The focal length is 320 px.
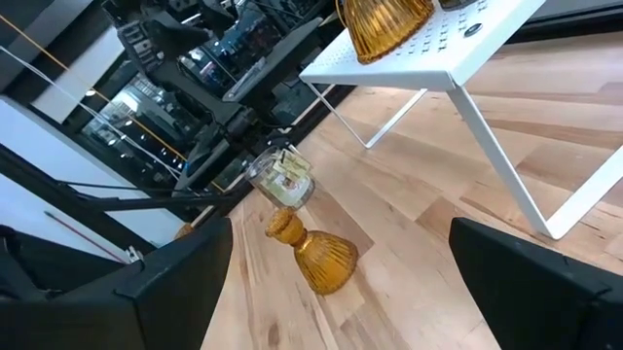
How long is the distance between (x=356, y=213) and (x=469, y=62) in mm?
268

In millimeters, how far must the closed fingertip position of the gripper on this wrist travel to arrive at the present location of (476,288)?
43

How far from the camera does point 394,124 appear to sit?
49.8 centimetres

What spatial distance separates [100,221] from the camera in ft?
2.289

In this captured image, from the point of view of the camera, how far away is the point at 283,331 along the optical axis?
1.138ft

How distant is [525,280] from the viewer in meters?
0.075

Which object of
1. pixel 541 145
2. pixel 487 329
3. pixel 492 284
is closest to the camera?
pixel 492 284

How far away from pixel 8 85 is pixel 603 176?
13.418ft

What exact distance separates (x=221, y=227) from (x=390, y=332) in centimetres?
21.5

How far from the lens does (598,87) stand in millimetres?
281

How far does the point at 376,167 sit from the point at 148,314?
16.00 inches

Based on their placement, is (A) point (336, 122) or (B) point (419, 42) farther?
(A) point (336, 122)

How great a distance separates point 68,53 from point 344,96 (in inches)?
131.28

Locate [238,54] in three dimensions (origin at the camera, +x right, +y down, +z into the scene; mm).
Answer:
(-798, -1236, 3223)

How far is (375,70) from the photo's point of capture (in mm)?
231

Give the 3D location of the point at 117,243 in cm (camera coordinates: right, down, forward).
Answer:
(-45.9, 15.7, 72.5)

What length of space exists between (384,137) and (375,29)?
0.264m

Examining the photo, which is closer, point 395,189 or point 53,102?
point 395,189

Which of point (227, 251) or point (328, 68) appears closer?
point (227, 251)

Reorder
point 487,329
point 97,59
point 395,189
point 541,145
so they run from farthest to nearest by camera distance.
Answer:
point 97,59 → point 395,189 → point 541,145 → point 487,329

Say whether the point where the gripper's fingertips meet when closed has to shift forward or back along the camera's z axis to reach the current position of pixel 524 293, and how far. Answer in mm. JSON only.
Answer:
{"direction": "back", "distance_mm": 34}

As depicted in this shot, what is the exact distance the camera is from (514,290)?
0.256 feet

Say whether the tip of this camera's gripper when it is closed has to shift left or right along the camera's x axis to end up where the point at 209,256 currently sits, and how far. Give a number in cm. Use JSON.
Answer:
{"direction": "left", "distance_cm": 4.0}

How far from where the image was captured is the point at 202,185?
112.8 centimetres

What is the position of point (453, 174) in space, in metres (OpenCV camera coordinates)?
(0.144, -0.001, 0.333)

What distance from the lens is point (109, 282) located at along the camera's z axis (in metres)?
0.063

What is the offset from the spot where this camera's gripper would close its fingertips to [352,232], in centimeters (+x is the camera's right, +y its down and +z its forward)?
(3.4, 5.0, 27.3)
